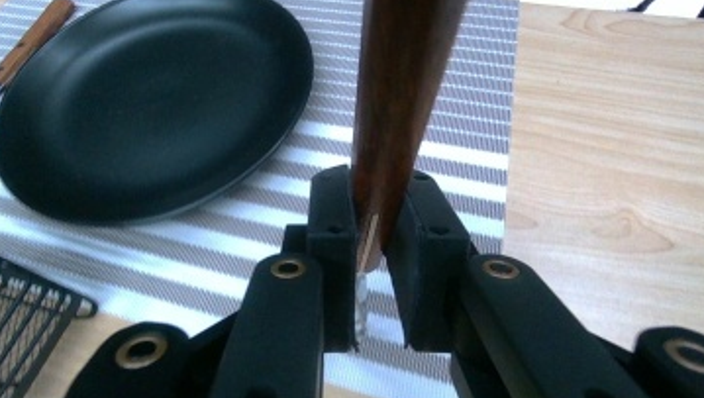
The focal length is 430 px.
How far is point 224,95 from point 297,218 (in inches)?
4.19

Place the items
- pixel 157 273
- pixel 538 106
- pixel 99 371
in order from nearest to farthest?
1. pixel 99 371
2. pixel 157 273
3. pixel 538 106

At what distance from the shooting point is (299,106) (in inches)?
9.92

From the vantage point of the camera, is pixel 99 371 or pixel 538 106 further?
pixel 538 106

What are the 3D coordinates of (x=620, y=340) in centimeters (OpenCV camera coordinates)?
(12.6, 6.6, 20.9)

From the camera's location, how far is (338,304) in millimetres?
82

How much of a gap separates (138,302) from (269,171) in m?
0.10

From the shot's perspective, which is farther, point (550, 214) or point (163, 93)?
point (163, 93)

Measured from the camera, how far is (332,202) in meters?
0.09

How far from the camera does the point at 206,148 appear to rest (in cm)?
26.4

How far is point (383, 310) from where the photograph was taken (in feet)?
0.72

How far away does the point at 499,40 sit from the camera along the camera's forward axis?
0.31 metres

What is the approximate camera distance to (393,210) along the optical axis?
89 millimetres

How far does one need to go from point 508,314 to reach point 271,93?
9.64 inches

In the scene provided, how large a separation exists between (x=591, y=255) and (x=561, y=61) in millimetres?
140

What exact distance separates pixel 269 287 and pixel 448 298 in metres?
0.04

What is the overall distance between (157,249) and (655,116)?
0.31 meters

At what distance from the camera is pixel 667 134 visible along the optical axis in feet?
0.86

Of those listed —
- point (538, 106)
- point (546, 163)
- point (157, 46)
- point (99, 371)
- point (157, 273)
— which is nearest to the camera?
point (99, 371)

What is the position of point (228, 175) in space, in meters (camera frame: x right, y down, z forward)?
(-0.069, -0.013, 0.234)

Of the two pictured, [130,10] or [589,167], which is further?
[130,10]

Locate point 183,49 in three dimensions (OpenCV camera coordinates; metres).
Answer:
(-0.126, -0.112, 0.307)

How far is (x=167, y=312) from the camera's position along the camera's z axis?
0.734 ft
